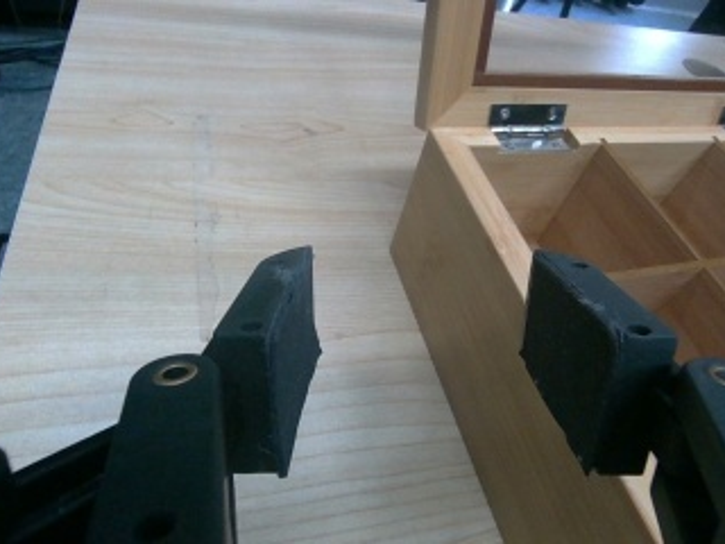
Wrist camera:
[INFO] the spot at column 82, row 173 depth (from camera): 24.5 cm.
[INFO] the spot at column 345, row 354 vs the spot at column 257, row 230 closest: The spot at column 345, row 354.
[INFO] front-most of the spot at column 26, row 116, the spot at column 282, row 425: The spot at column 282, row 425.
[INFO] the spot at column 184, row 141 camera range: 27.3 cm.
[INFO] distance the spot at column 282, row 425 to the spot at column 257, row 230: 17.2 cm.
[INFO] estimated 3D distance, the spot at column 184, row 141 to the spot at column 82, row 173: 5.4 cm.
